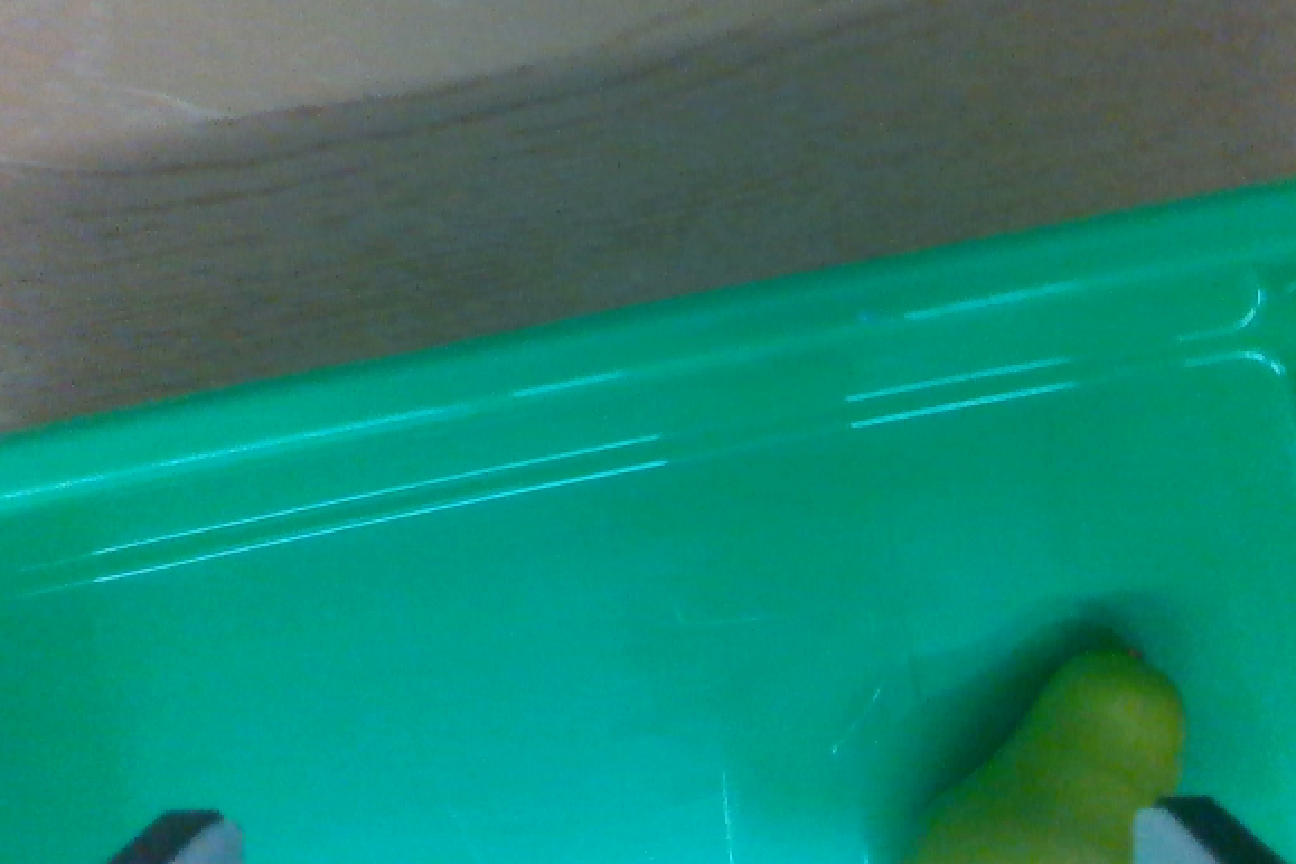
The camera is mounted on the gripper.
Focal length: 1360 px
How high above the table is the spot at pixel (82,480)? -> 127 mm
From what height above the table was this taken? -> 341 mm
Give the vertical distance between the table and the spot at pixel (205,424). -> 128 mm
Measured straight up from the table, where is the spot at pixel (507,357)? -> 128 mm
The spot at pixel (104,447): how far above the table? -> 128 mm
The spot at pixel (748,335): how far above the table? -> 130 mm
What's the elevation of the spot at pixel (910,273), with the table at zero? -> 128 mm
